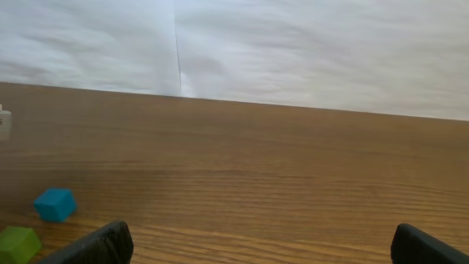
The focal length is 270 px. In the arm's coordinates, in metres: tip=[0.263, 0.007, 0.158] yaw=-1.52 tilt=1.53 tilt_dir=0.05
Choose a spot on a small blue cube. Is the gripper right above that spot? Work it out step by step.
Small blue cube: pixel (55, 205)
Spot straight below the gripper: below the image
Error right in the image ≈ -0.226 m
Error up in the image ≈ 0.159 m
Image right, in the arm's axes = (cos(yaw), sin(yaw)) = (cos(-1.52), sin(-1.52)) = (0.051, -0.999)
Image up, in the arm's axes = (-sin(yaw), cos(yaw)) = (0.999, 0.051)
Move = error right * image right + error up * image up = -0.226 * (0.051, -0.999) + 0.159 * (0.999, 0.051) = (0.147, 0.234) m
Target = tip + move = (0.263, 0.007) + (0.147, 0.234) = (0.410, 0.241) m
Length of the move = sqrt(0.147^2 + 0.234^2) = 0.276 m
Lined up (within 0.02 m)? 0.276 >= 0.02, so no
